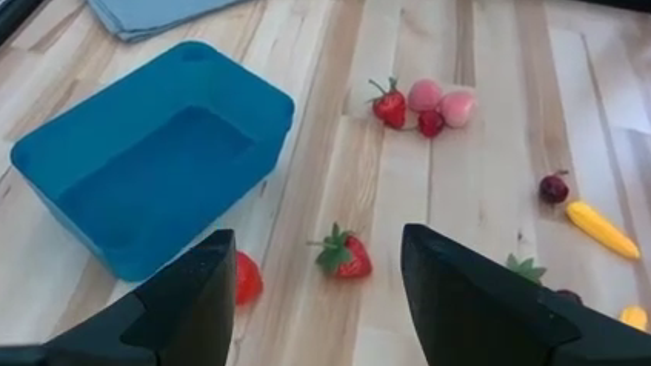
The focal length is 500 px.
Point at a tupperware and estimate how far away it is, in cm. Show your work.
Pixel: (156, 157)
Endpoints: (110, 84), (222, 213)
Size in the image = sqrt((222 - 110)**2 + (213 - 84)**2) = 171 px
True size ~ 13.5 cm
Distance = focal length * true size / size in the image = 500 * 13.5 / 171 = 39.5 cm
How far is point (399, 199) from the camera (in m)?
0.426
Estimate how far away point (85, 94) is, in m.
0.480
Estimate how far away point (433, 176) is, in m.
0.443
